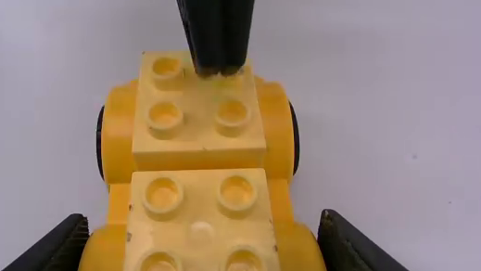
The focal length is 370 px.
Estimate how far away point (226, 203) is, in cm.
7.7
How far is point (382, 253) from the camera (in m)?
0.069
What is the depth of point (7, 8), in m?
0.195
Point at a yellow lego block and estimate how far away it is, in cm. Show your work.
Pixel: (202, 260)
Opposite edges: (126, 243), (275, 243)
Size in the image = 275 - 126 = 149 px
True size: about 3.1 cm
Depth = focal length * true size / size in the image = 370 * 3.1 / 149 = 7.7 cm
